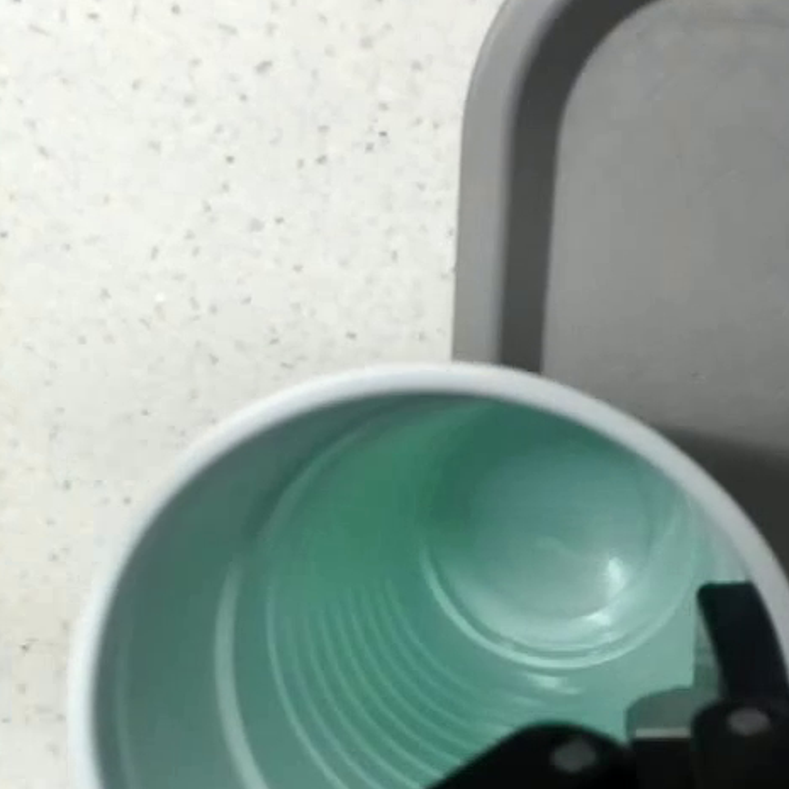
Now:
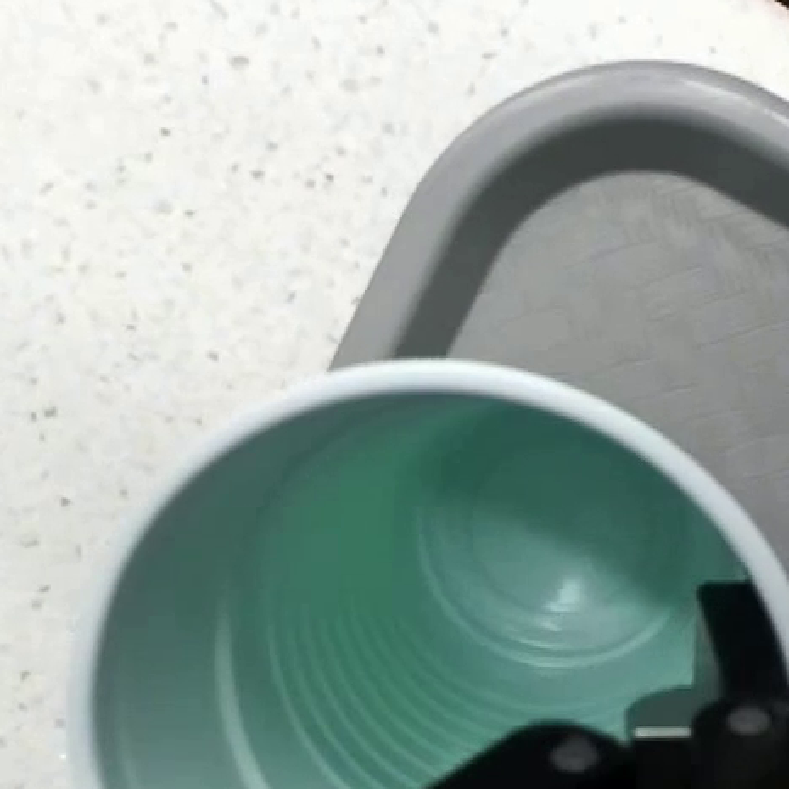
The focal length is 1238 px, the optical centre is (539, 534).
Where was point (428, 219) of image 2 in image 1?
[486, 133]
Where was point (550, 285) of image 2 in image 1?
[618, 142]
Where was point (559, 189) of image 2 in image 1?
[594, 43]
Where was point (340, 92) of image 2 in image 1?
[361, 53]
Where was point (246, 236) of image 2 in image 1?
[336, 219]
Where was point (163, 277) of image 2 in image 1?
[282, 286]
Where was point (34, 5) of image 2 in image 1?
[76, 99]
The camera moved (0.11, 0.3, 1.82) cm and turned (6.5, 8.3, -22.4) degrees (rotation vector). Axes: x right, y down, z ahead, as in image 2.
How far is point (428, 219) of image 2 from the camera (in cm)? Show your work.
Same point in image 1: (486, 133)
Lens distortion: small
Without the rotation = (486, 133) rotated by (-6.5, -8.3, 22.4) degrees = (441, 253)
Shift in y = 253 - 219 = 34 px
Pixels from centre = 253 - 534 = -281 px
Depth = (focal length * move down - pixels from centre * move ahead) / shift = (1238 * 0.3 - (-281) * 1.82) / 34 = (371.4 - (-511.42)) / 34 = 882.82 / 34 = 26.0 cm
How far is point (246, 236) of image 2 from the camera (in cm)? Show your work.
Same point in image 1: (336, 219)
Lens distortion: small
Without the rotation = (336, 219) rotated by (-6.5, -8.3, 22.4) degrees = (269, 267)
Shift in y = 267 - 236 = 31 px
Pixels from centre = 267 - 534 = -267 px
Depth = (focal length * move down - pixels from centre * move ahead) / shift = (1238 * 0.3 - (-267) * 1.82) / 31 = (371.4 - (-485.94)) / 31 = 857.34 / 31 = 27.7 cm
